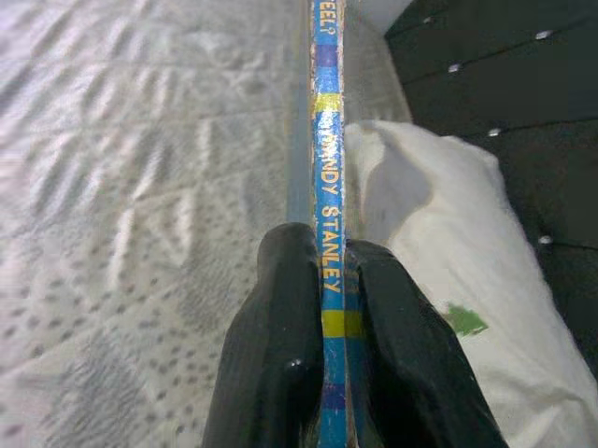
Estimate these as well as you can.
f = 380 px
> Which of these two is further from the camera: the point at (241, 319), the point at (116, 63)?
The point at (116, 63).
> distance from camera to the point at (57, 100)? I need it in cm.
Approx. 41.7 centimetres.
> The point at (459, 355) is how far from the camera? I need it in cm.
Approx. 6.3 centimetres.
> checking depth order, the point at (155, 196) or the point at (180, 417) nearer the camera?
The point at (180, 417).
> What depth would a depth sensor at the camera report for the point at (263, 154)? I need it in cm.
Approx. 59.4 centimetres.
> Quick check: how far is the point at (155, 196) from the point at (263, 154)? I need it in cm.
Approx. 21.0 centimetres.
